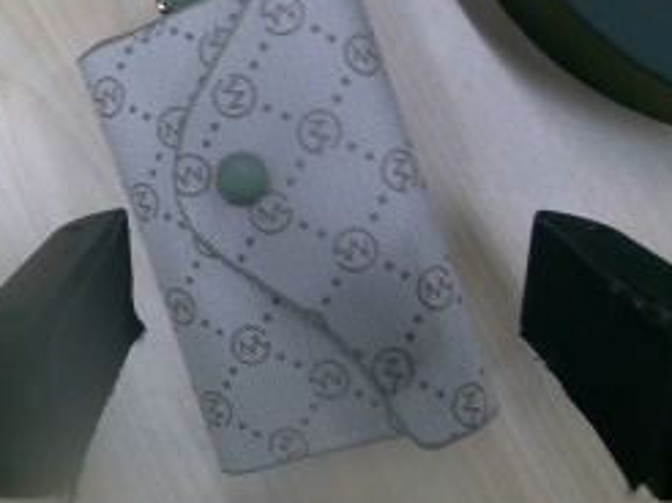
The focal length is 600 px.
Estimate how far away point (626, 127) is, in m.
0.129
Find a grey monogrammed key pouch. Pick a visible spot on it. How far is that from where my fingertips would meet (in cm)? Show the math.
Where the fingertips would meet: pixel (321, 244), depth ≈ 11.2 cm
Grey monogrammed key pouch: pixel (241, 91), depth ≈ 11.7 cm
Forward = object depth − fingertip depth = 11.7 − 11.2 = 0.5 cm
Right of the fingertips ≈ -1.5 cm
Down from the fingertips ≈ -3.0 cm
Distance = √(forward² + right² + down²) = √(0.5² + (-1.5)² + (-3.0)²) = 3.4 cm
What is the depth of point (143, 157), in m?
0.128
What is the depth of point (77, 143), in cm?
15.4
